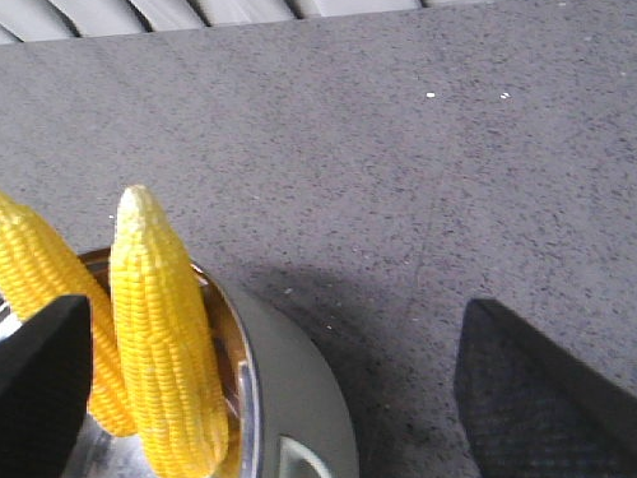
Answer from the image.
> Is the corn at (159, 316) to the gripper's left or to its right? Reply in plain English.
I'd say left.
> How far must the jaws travel forward to reach the level of the corn at (159, 316)? Reply in plain English.
151 millimeters or so.
